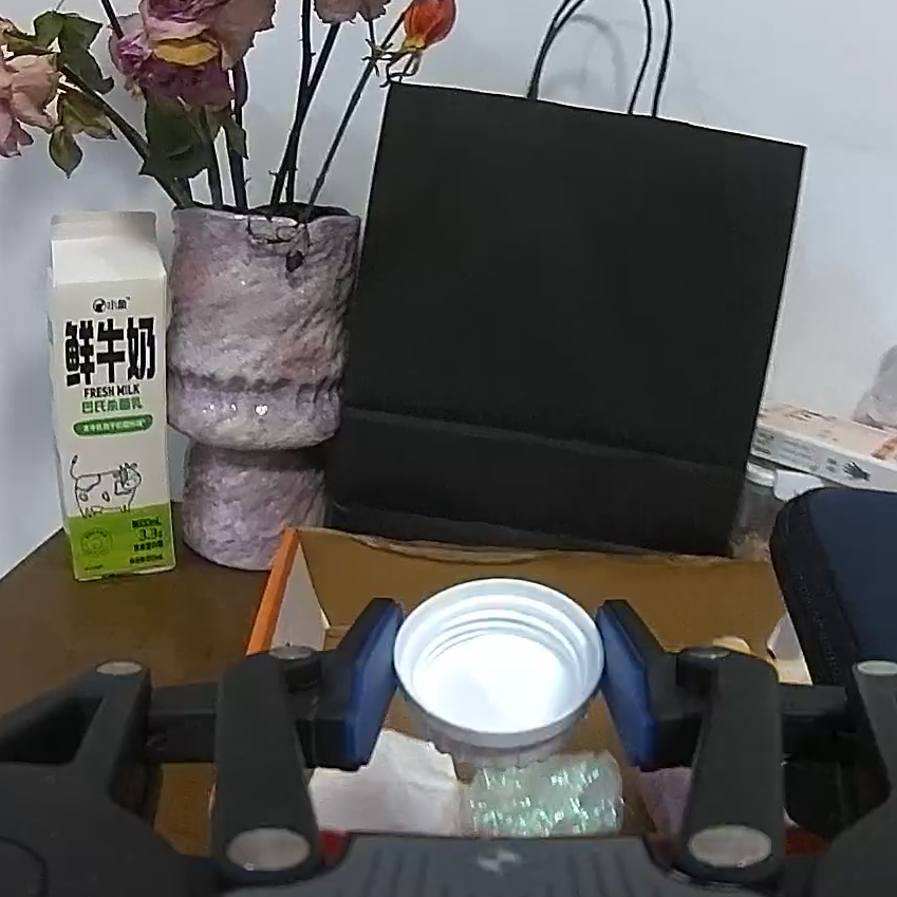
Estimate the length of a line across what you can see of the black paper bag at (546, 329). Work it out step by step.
Real span: about 25.1 cm
Opposite edges: (351, 295), (767, 369)
Apparent span = sqrt((767 - 351)^2 + (369 - 295)^2) = 423 px
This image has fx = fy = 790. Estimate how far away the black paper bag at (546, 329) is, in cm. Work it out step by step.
Depth = focal length * real span / apparent span = 790 * 25.1 / 423 = 46.9 cm
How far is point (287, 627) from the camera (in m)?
0.37
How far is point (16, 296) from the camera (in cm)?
58.3
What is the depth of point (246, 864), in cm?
5.7
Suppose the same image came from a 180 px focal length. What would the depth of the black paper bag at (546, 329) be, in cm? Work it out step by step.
Depth = focal length * real span / apparent span = 180 * 25.1 / 423 = 10.7 cm
